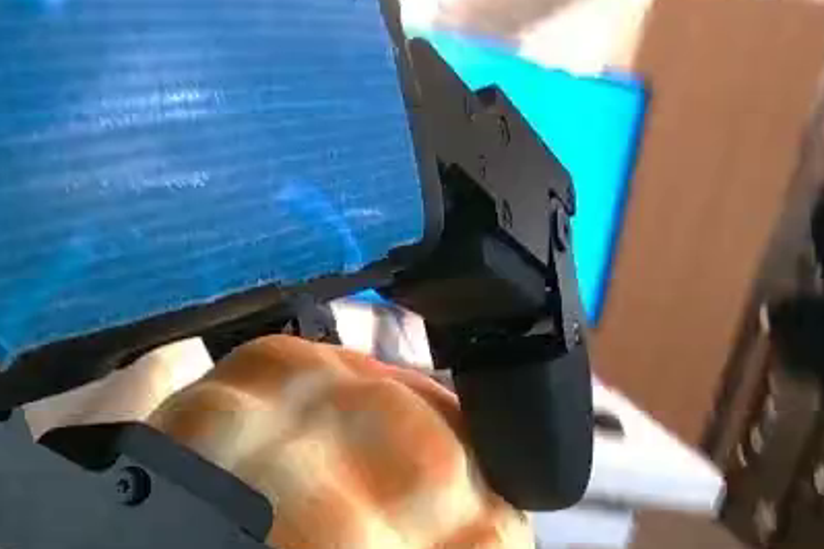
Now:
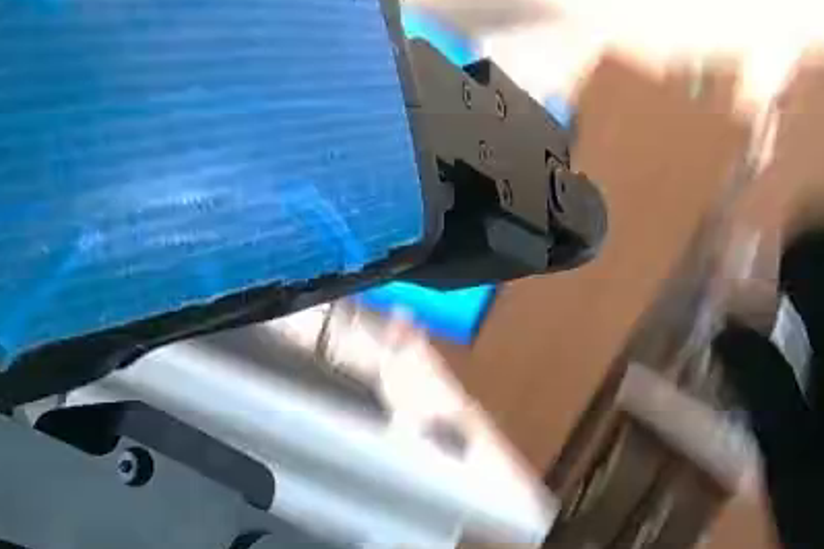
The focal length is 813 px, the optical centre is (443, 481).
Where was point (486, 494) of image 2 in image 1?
[659, 468]
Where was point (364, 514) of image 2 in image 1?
[536, 515]
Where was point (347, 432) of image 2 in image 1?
hidden
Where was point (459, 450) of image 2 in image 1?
[618, 433]
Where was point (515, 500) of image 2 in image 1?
[687, 470]
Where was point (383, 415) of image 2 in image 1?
hidden
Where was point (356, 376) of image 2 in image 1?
hidden
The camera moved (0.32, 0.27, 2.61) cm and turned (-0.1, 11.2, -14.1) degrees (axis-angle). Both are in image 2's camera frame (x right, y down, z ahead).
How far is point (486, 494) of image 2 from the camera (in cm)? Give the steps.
In image 1: (659, 468)
Lens distortion: small
Without the rotation = (659, 468) rotated by (0.1, -11.2, 14.1) degrees = (494, 499)
Parallax in x = 494 - 486 = 8 px, too small to triangulate
Estimated depth: about 109.0 cm
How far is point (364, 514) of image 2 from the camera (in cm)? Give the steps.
In image 1: (536, 515)
Lens distortion: small
Without the rotation = (536, 515) rotated by (0.1, -11.2, 14.1) degrees = (367, 516)
Parallax in x = 367 - 364 = 3 px, too small to triangulate
Estimated depth: about 106.3 cm
